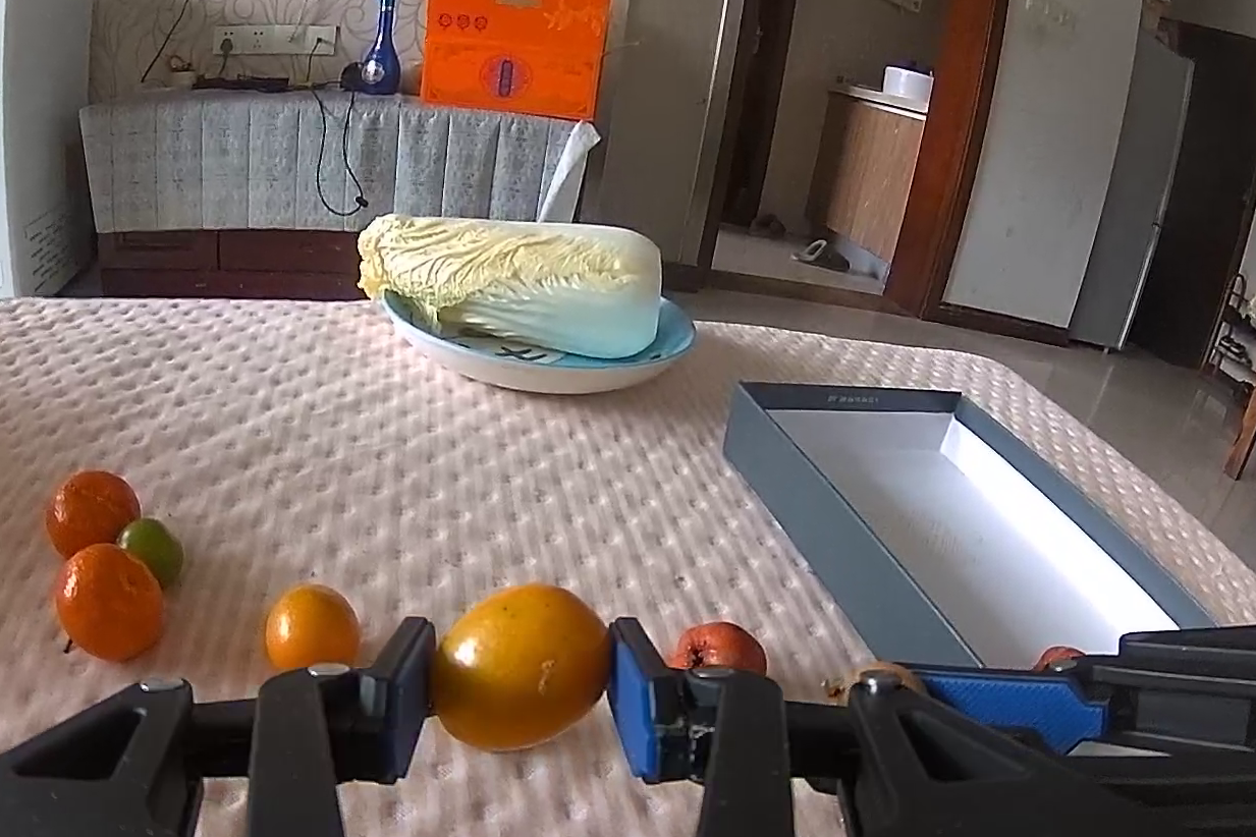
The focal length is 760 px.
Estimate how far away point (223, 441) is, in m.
0.36
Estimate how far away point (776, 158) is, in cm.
335.7
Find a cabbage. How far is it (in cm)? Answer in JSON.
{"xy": [515, 285], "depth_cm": 45.8}
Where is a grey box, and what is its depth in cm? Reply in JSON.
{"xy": [841, 401], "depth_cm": 41.7}
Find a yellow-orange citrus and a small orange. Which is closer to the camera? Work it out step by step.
Yellow-orange citrus: pixel (520, 667), depth ≈ 13.6 cm
Small orange: pixel (310, 626), depth ≈ 23.2 cm
Depths: 13.6 < 23.2
Closer: yellow-orange citrus
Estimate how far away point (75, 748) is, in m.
0.08
